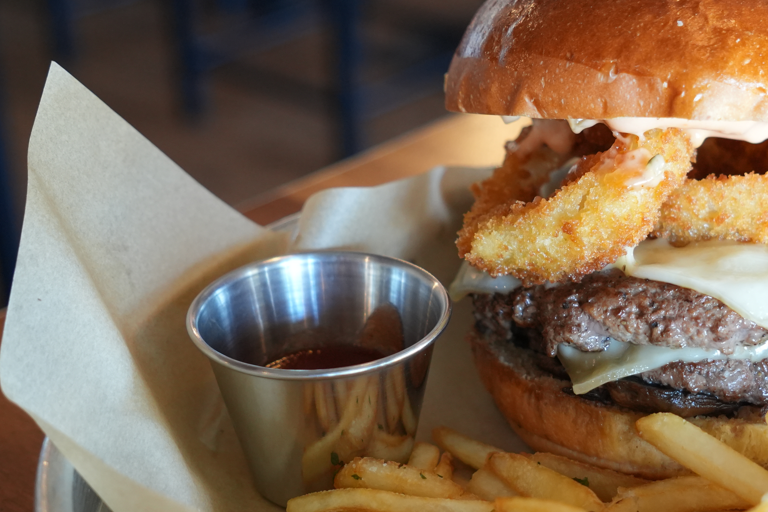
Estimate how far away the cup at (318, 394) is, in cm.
39.9
